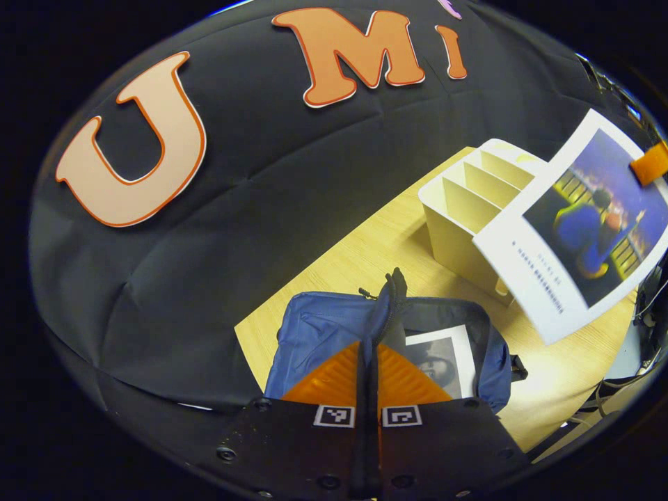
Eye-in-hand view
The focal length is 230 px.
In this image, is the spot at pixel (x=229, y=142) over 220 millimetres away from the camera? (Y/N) Y
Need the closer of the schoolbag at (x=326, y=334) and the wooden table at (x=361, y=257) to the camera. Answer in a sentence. Out of the schoolbag at (x=326, y=334) and the wooden table at (x=361, y=257), closest to the camera is the schoolbag.
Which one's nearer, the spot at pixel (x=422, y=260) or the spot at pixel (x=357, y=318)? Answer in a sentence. Measured from the camera, the closer of the spot at pixel (x=422, y=260) and the spot at pixel (x=357, y=318) is the spot at pixel (x=357, y=318).
